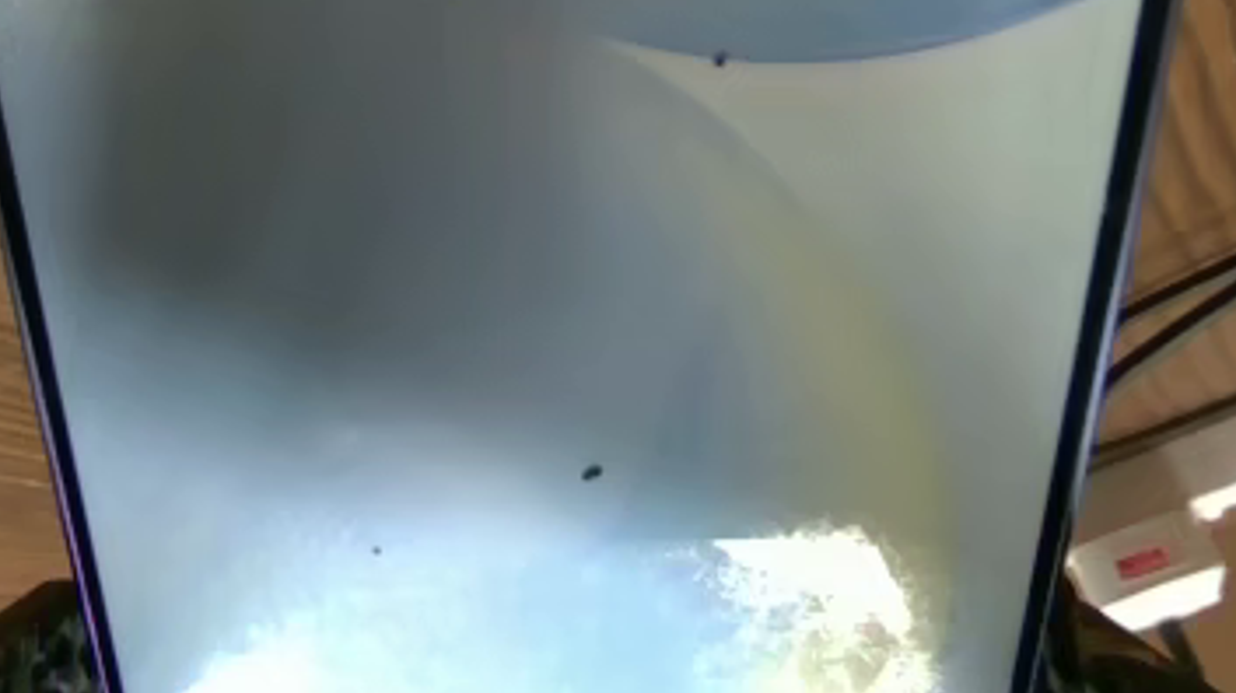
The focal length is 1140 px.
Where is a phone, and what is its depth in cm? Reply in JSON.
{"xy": [561, 1], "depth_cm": 7.1}
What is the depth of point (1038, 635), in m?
0.087
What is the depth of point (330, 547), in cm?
8.6
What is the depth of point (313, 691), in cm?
9.1
